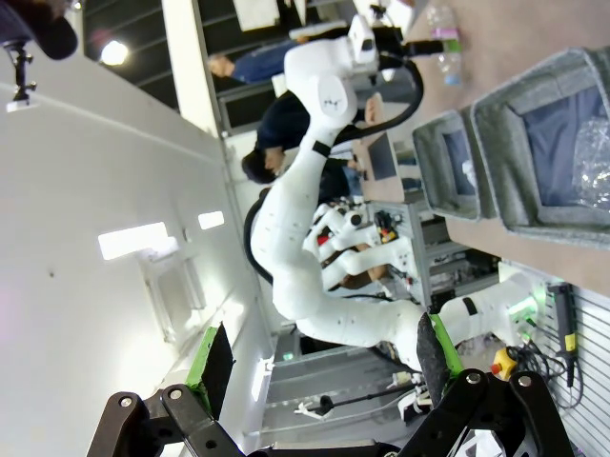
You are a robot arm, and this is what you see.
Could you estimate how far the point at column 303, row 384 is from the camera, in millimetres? 4533 millimetres.
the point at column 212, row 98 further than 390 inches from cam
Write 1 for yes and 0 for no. 0
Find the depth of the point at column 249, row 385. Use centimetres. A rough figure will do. 398 centimetres.
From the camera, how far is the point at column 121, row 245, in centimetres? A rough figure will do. 230 centimetres.
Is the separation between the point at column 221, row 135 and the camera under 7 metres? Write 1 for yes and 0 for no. 1
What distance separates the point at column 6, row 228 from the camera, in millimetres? 1248 millimetres.
